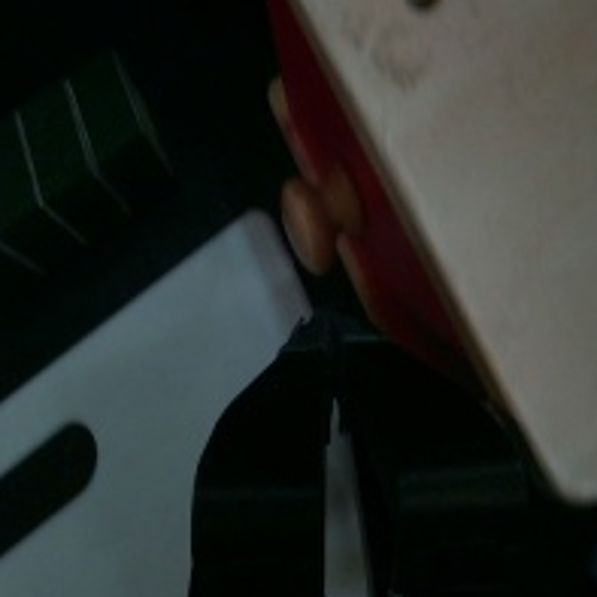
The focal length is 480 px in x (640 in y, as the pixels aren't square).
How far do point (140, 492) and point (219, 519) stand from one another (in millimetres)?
108

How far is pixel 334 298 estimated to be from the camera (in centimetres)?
17.3

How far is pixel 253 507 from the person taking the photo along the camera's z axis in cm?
7.2

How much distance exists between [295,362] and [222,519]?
0.038 metres

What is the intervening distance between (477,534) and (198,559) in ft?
0.137

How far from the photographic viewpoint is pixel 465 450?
7.6 cm

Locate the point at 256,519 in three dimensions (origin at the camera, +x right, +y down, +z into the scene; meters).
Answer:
(-0.006, 0.025, 0.072)

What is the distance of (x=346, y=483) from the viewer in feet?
0.515

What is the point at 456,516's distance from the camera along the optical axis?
0.071 meters

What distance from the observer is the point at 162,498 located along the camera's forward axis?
16.6 centimetres

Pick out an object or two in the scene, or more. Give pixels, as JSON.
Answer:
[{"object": "knob", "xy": [310, 207]}]

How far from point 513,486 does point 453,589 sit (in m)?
0.015

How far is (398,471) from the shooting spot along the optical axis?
74mm

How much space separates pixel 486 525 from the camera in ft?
0.234

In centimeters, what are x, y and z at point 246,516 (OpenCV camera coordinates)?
(-0.8, 2.4, 7.2)
